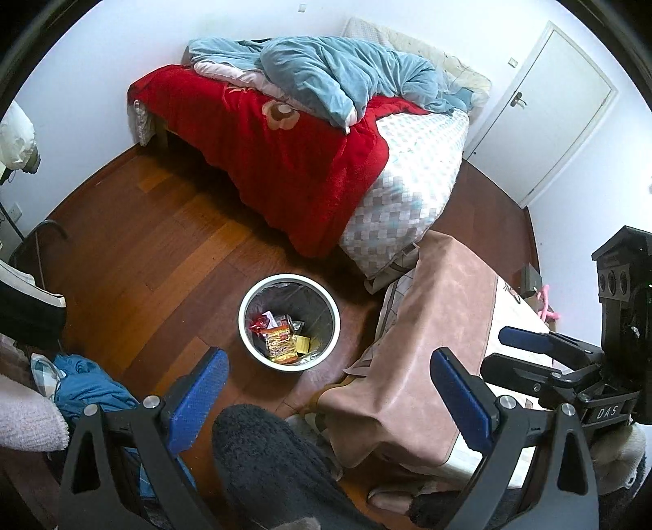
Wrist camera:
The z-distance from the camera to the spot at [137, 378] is 60.3 cm.
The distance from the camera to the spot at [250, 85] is 67.2 cm.
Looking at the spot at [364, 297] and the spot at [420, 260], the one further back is the spot at [364, 297].
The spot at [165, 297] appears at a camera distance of 76.9 cm.
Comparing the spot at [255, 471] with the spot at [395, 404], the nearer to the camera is the spot at [255, 471].
